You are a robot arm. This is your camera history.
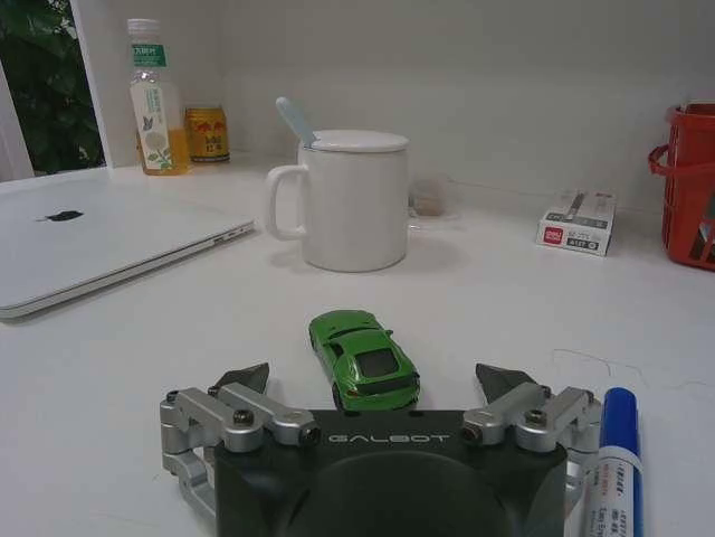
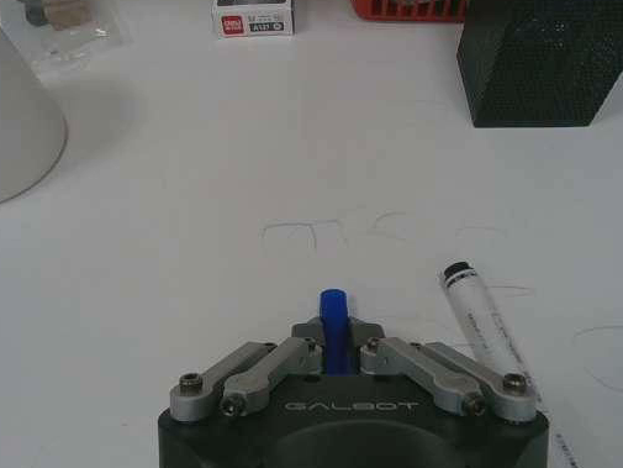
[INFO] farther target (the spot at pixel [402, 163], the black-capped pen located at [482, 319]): The spot at pixel [402, 163]
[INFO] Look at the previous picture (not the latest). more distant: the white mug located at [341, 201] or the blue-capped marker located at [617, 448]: The white mug
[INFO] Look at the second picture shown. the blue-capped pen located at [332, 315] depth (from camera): 219mm
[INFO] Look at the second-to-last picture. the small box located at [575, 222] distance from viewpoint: 385mm
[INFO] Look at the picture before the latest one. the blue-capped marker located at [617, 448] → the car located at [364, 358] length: 103mm
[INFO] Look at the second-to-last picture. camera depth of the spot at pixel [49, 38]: 1981mm
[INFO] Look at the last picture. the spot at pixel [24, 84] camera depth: 262mm
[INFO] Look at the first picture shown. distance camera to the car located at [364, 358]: 196mm
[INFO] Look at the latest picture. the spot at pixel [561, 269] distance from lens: 245mm
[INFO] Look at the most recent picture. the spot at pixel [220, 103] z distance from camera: 318mm
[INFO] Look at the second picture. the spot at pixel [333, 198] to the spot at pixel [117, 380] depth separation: 50mm
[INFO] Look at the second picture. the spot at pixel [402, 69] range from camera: 329mm
